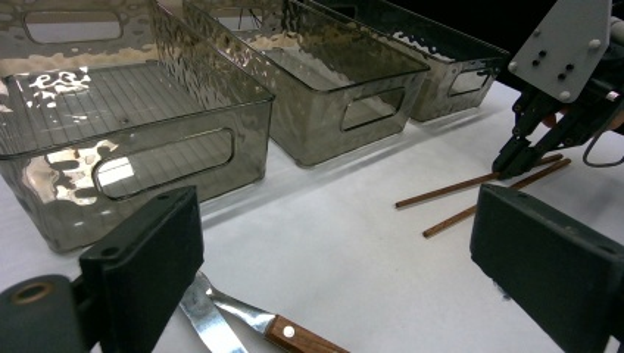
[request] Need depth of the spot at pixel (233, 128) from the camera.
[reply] approximately 212 millimetres
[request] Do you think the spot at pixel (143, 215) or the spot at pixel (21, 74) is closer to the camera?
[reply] the spot at pixel (143, 215)
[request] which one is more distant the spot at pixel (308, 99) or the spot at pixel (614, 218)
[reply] the spot at pixel (614, 218)
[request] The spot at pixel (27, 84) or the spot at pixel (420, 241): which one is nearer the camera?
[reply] the spot at pixel (420, 241)
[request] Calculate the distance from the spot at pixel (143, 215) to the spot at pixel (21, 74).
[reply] approximately 379 millimetres
